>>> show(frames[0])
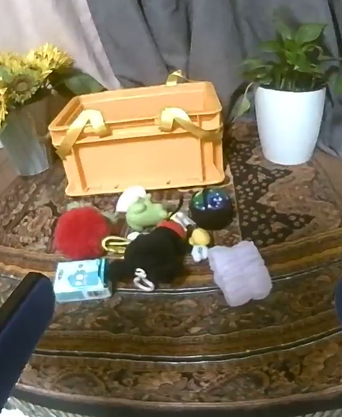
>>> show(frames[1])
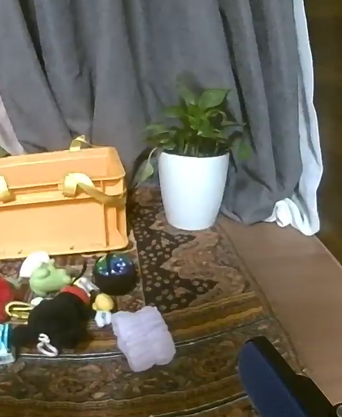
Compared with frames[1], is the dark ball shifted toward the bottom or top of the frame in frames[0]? top
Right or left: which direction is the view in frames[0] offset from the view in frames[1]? left
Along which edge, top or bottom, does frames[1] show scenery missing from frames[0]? top
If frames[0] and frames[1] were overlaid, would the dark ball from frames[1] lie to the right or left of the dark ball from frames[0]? left
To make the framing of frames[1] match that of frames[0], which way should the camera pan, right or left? left
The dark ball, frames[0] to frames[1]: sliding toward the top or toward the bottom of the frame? toward the bottom
